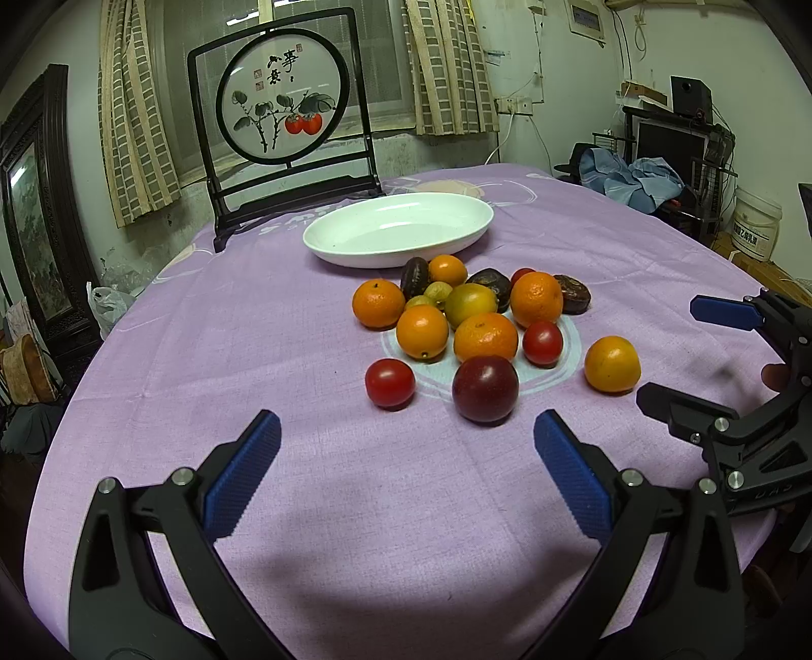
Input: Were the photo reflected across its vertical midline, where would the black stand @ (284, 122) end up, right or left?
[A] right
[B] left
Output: [A]
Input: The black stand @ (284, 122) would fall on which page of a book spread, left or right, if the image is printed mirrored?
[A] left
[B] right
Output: [B]
